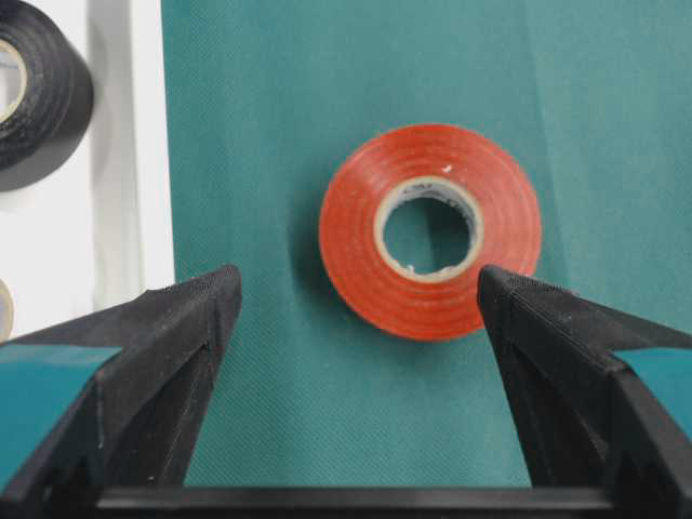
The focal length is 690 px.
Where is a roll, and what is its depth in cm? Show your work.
Position in the image: (446, 162)
Endpoints: (352, 308), (502, 149)
Span in the image = √((502 − 352)² + (308 − 149)²) = 219 px
Physical span ≈ 7.4 cm
Distance = focal length × physical span ÷ span in the image = 690 × 7.4 ÷ 219 = 23.3 cm
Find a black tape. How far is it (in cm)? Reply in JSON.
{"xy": [47, 124], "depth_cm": 24.1}
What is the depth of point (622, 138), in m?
0.25
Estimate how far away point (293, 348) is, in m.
0.24
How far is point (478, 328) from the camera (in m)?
0.22
